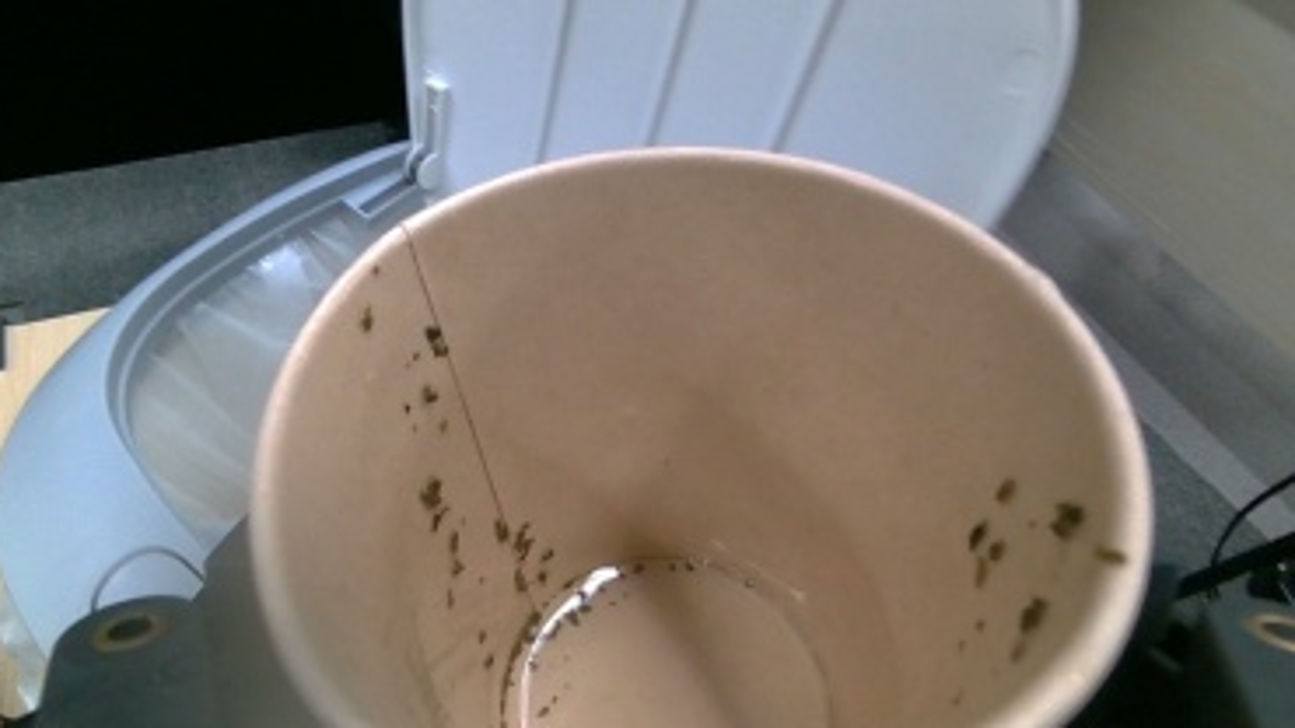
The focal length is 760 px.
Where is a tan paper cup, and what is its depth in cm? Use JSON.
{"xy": [694, 470], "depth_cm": 15.0}
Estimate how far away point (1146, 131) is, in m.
1.311
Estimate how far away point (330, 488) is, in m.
0.081
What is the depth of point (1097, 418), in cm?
6.9
